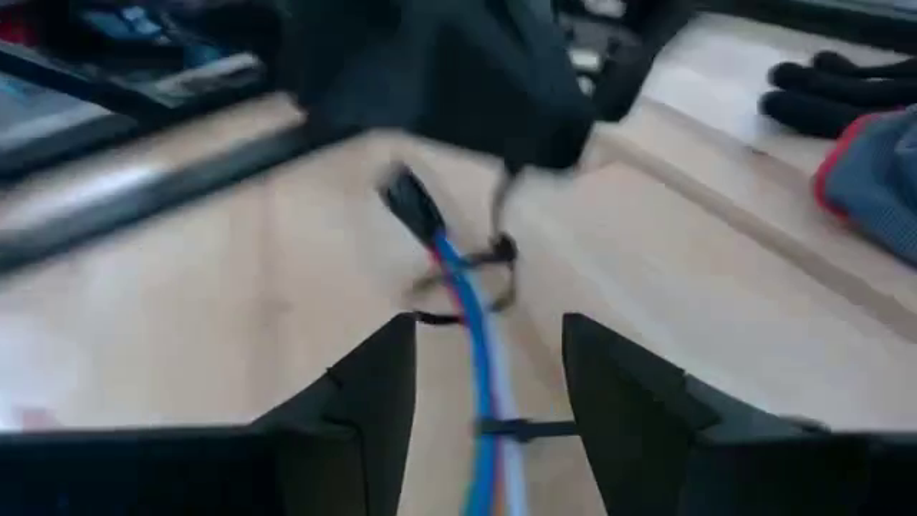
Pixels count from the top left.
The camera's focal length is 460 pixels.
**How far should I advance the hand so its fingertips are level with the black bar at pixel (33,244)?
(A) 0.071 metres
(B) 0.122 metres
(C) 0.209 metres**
(C)

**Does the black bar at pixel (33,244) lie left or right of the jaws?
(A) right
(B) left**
(B)

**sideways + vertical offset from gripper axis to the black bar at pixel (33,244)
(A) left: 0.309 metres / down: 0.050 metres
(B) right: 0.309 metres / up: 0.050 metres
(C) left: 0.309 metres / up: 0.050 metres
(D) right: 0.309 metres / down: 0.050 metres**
(A)

